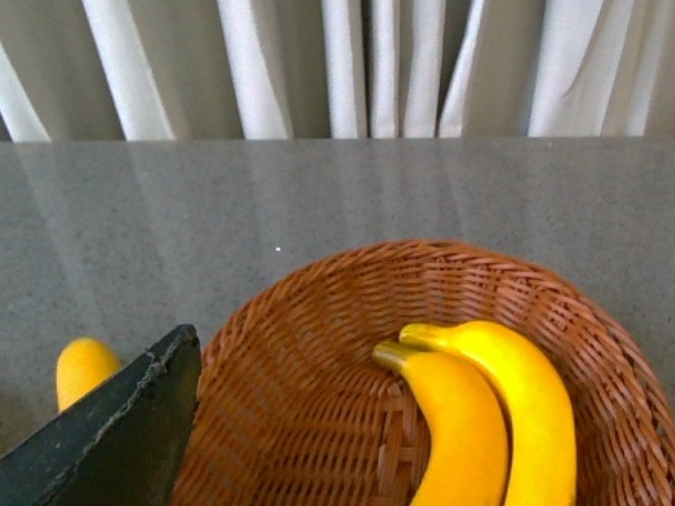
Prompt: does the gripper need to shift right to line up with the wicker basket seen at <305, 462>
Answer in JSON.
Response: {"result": false}

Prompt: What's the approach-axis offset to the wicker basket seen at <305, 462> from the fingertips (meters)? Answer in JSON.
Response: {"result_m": 0.140}

